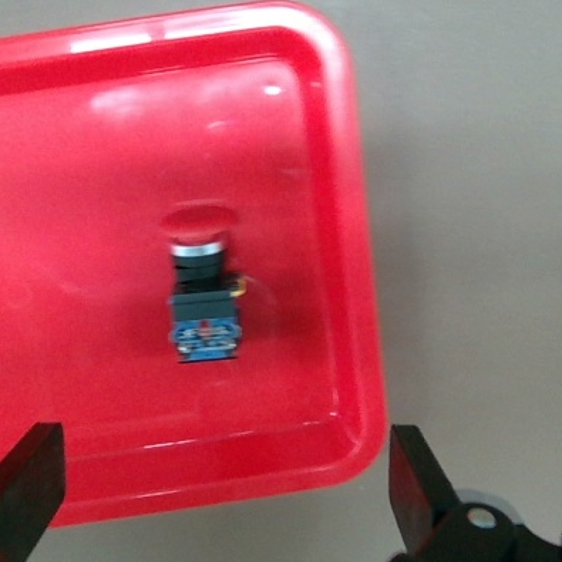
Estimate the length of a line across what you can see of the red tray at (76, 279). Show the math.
Physical size ≈ 26.4 cm
Edge pixels: (53, 32), (100, 522)
Size in pixels = √((100 - 53)² + (522 - 32)²) = 492 px
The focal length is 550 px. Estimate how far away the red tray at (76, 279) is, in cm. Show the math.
Depth = focal length · physical size / size in pixels = 550 · 26.4 / 492 = 29.5 cm
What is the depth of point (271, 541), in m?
0.353
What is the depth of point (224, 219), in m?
0.304
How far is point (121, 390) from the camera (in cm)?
32.5
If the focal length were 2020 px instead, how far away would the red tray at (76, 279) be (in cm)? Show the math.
Depth = focal length · physical size / size in pixels = 2020 · 26.4 / 492 = 108.4 cm
